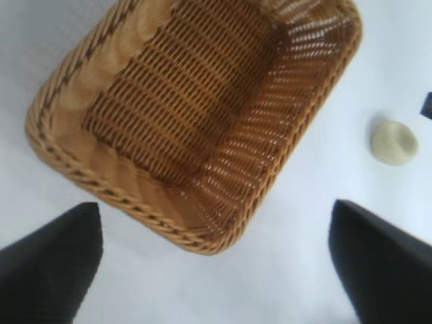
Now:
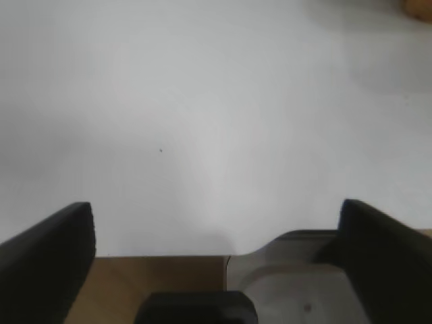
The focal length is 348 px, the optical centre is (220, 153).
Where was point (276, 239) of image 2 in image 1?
out of view
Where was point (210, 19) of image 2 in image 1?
out of view
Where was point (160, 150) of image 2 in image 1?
out of view
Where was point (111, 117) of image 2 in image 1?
out of view
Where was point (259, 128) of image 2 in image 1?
out of view
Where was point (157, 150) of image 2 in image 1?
out of view
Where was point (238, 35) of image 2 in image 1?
out of view
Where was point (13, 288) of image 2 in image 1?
on the gripper
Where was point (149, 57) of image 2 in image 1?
out of view
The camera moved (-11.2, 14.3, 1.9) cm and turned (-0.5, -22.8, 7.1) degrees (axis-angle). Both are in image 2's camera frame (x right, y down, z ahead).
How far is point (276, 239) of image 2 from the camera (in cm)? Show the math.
In image 1: out of view, so can't triangulate
Estimated depth ≈ 31.0 cm
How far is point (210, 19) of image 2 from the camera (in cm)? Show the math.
In image 1: out of view, so can't triangulate
Estimated depth ≈ 30.6 cm
